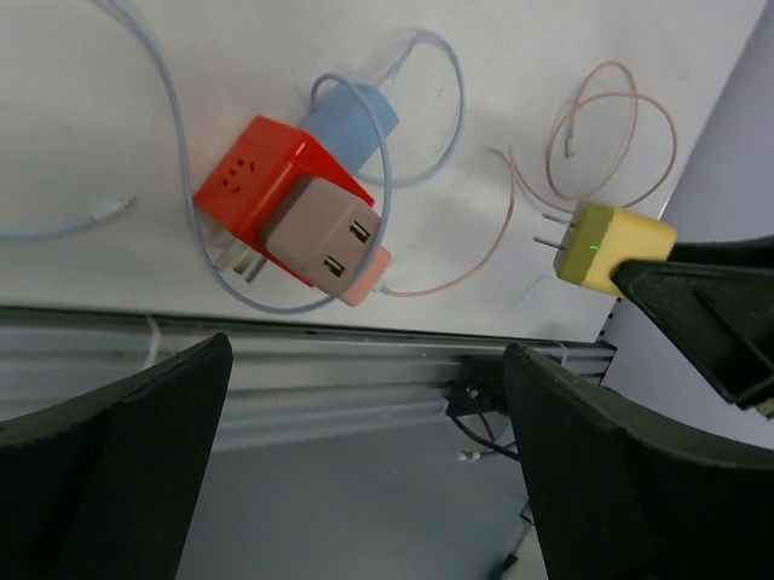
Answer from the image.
With the camera turned upside down around its lens axis, which side of the yellow plug would the blue charger be on, left or right?
Answer:
Right
In a left-right flipped copy of this picture, which side would the yellow plug be on relative to the blue charger, left or right?
Answer:
Left
Pulling a blind down over this picture from the top, which disappears first: the blue charger or the yellow plug?
Answer:
The blue charger
